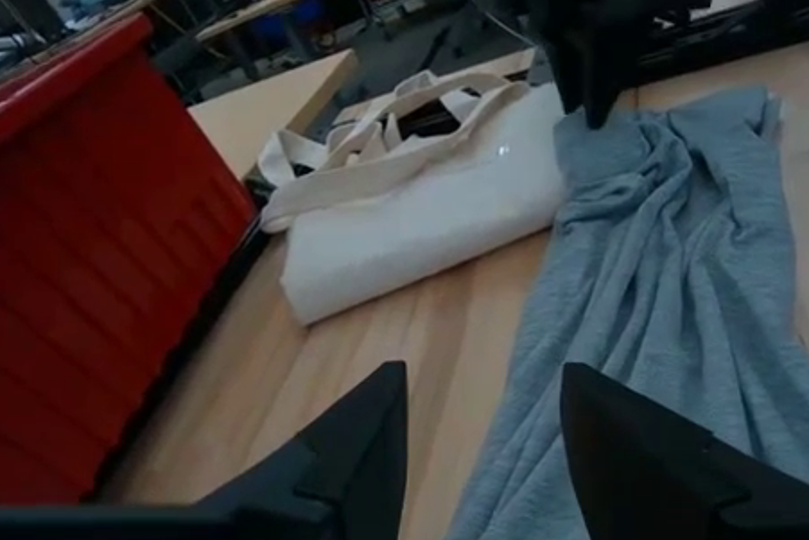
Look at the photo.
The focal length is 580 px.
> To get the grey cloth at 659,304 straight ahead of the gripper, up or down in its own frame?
Shift down.
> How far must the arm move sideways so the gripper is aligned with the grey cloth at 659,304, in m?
0.116 m to the right, more or less.
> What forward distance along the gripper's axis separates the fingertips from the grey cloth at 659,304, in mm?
I'd say 220 mm.
